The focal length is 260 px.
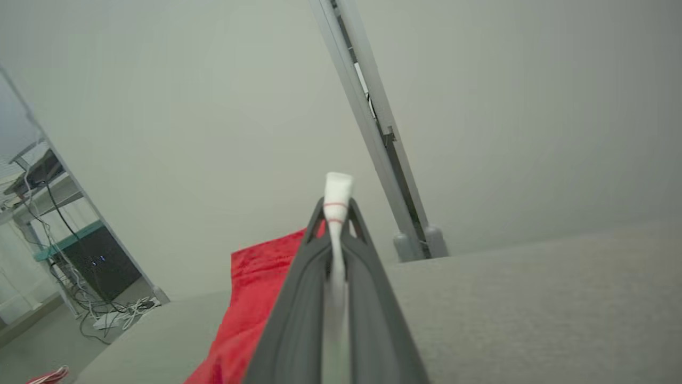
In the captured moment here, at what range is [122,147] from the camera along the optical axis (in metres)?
0.77

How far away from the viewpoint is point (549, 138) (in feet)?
1.58

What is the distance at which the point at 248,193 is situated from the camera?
714 mm

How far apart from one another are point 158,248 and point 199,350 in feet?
2.34

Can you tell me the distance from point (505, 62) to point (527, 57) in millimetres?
35

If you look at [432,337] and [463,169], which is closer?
[432,337]

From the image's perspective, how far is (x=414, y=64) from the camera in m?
0.50

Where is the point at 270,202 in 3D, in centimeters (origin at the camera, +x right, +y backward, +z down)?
(-18.6, -70.6, 3.8)

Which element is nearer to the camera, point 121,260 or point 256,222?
point 256,222

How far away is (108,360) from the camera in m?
0.42

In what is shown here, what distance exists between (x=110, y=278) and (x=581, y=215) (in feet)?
8.00

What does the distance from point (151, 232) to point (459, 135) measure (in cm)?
99.0

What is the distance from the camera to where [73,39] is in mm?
674

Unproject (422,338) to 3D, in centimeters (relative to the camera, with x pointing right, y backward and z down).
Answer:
(7.7, -24.0, 14.0)

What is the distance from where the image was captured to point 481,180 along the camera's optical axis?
0.55m

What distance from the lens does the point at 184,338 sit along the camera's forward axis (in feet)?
1.28

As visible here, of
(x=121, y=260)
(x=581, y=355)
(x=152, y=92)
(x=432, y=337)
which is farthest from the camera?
(x=121, y=260)

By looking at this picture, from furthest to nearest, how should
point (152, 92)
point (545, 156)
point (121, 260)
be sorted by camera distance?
point (121, 260) → point (152, 92) → point (545, 156)

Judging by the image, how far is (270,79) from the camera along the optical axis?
585 millimetres

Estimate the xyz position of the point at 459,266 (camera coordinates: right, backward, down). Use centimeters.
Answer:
(14.7, -31.7, 9.6)

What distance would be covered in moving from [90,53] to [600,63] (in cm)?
116.3

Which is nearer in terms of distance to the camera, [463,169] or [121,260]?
[463,169]

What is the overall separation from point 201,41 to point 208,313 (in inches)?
22.99
